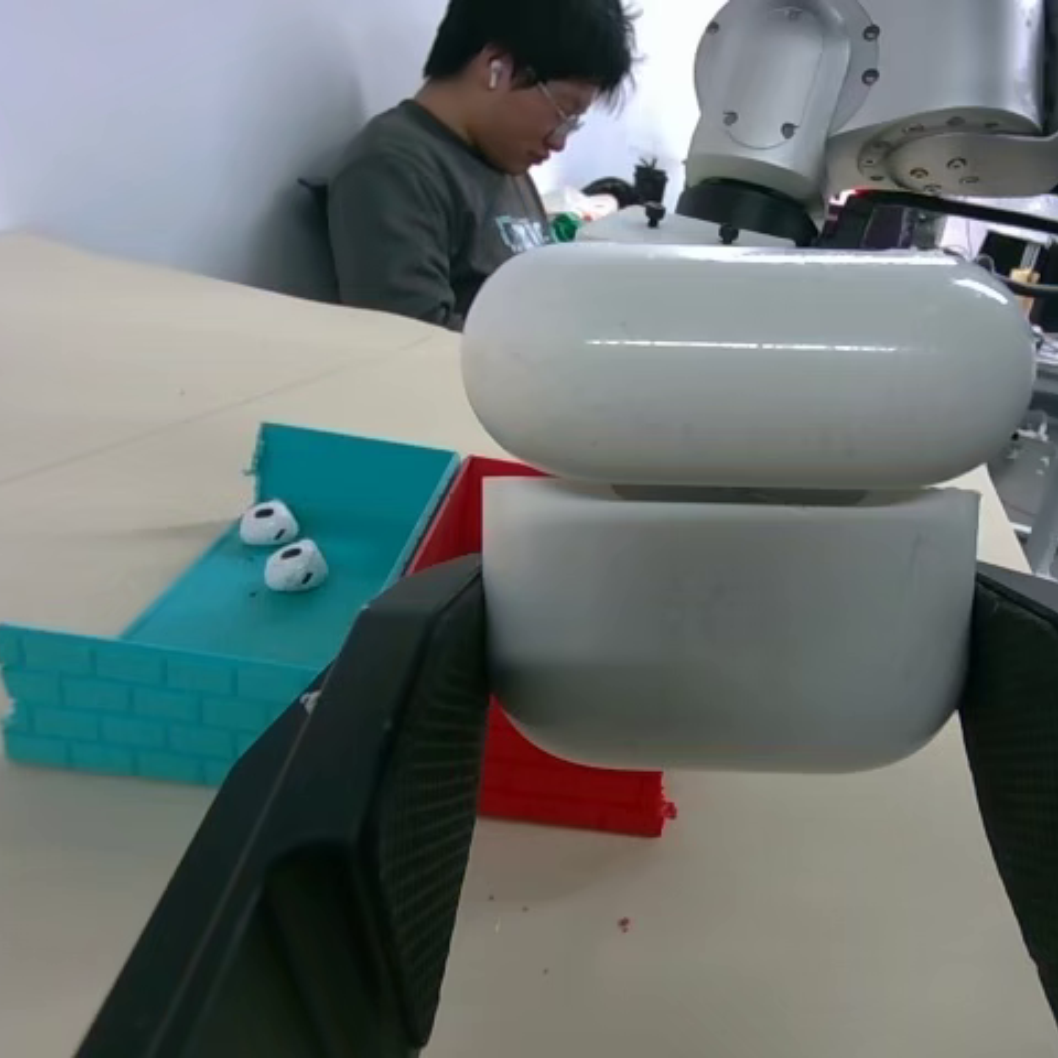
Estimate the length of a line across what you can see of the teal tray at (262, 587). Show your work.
Physical span ≈ 17.0 cm
Edge pixels: (28, 764), (444, 451)
Span in the image = √((444 - 28)² + (764 - 451)²) = 521 px
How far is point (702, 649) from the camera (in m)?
0.08
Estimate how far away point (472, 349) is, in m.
0.08
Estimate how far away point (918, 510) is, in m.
0.08
